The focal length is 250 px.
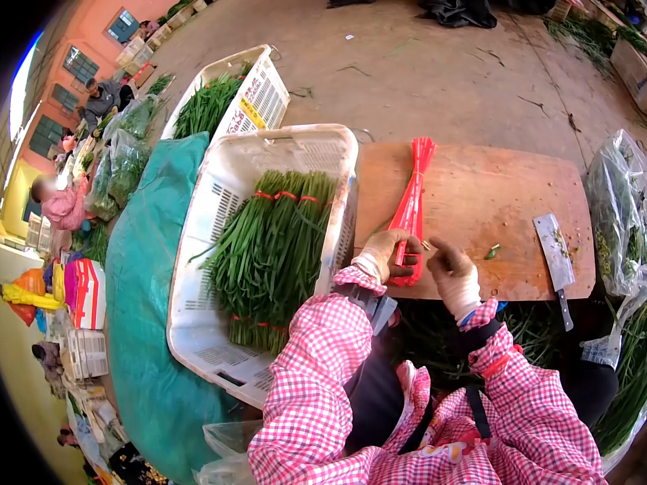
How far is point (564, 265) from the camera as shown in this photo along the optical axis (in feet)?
1.16

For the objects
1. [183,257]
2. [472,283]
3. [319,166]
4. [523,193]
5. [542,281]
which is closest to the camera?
[472,283]

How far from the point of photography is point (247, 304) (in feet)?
2.19

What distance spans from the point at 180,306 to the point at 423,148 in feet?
2.50

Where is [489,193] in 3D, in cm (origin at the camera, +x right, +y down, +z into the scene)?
(36.3, -11.2, 45.2)

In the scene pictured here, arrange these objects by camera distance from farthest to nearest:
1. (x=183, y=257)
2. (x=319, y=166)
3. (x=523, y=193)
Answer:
(x=319, y=166) > (x=183, y=257) > (x=523, y=193)

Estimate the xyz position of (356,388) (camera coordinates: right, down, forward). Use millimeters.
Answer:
(45, 223, 331)

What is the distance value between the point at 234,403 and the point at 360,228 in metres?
0.59

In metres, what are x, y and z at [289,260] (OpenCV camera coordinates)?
(-0.091, 0.047, 0.663)

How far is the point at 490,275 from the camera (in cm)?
42.3

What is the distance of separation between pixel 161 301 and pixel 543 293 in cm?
96.6

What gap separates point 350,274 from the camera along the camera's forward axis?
1.141ft

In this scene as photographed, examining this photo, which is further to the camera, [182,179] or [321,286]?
[182,179]

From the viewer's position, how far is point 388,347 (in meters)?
0.70

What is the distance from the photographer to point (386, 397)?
1.135 feet

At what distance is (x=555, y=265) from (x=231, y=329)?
0.95 meters

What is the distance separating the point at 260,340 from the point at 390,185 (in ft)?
2.04

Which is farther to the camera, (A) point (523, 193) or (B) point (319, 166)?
(B) point (319, 166)

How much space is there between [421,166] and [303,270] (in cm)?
39.0

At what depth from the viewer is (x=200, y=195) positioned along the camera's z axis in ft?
2.12

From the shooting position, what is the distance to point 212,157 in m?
0.65

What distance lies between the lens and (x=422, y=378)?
478 mm

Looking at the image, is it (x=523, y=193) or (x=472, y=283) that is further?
(x=523, y=193)
